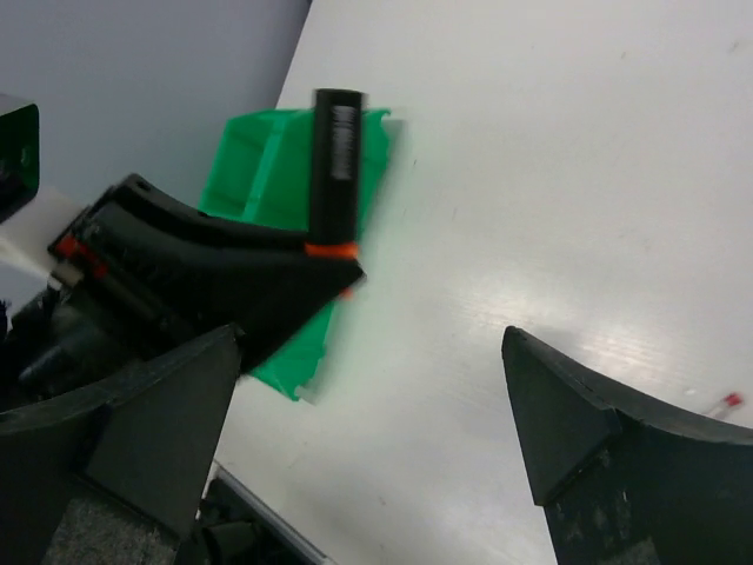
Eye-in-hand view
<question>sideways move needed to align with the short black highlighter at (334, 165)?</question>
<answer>1.9 centimeters left</answer>
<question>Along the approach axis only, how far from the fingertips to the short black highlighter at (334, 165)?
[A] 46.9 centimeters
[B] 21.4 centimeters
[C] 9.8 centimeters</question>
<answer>C</answer>
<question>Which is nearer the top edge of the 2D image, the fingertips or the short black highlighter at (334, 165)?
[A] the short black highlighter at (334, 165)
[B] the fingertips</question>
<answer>A</answer>
